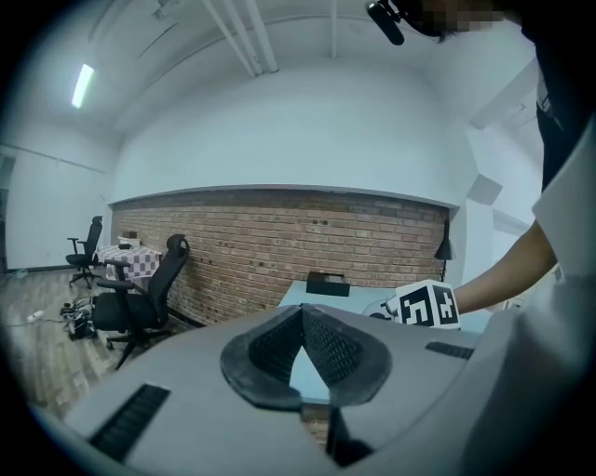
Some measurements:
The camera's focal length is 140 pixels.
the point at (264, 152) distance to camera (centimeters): 93.0
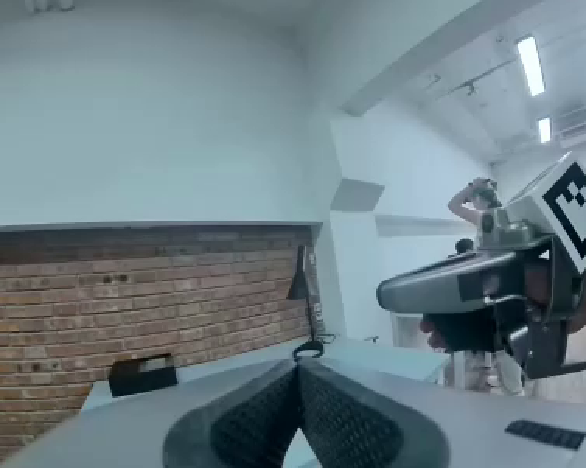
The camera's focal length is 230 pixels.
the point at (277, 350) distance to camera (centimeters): 110.7
